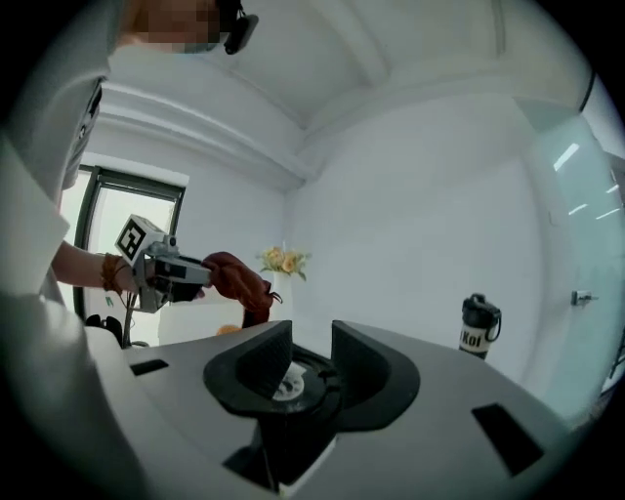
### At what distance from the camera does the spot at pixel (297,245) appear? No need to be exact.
151 centimetres

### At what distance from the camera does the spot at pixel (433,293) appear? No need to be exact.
69 centimetres

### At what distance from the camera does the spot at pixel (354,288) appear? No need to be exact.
103 centimetres

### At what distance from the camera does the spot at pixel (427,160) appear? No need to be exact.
76 centimetres

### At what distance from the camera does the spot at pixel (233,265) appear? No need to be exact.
23 centimetres

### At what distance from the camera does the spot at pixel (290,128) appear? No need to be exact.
176 centimetres

